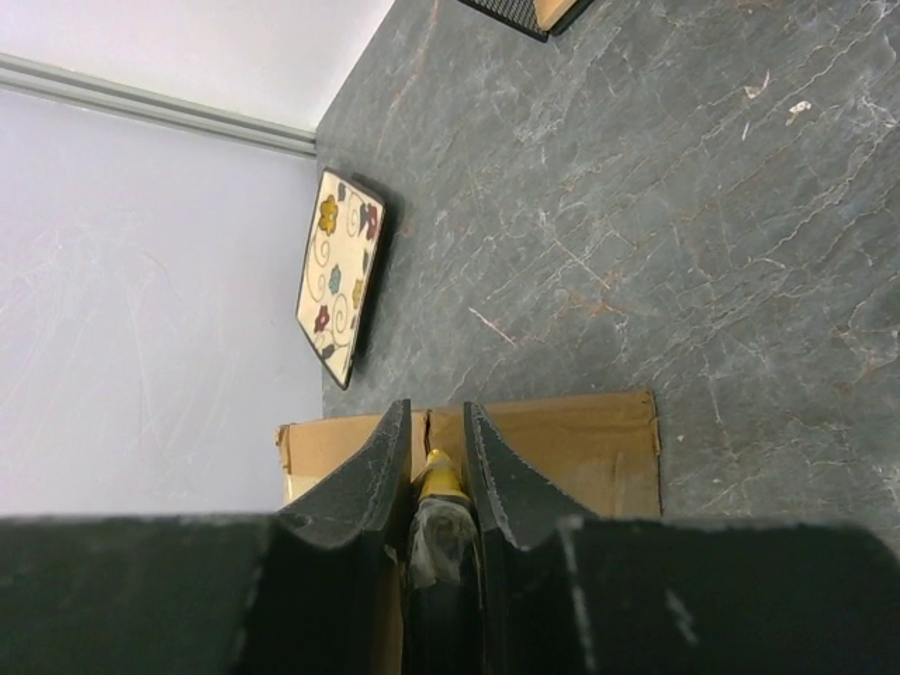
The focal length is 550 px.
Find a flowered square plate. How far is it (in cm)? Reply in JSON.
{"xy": [348, 217], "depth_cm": 63.8}
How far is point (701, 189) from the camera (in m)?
0.269
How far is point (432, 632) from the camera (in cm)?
8.0
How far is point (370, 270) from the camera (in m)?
0.569
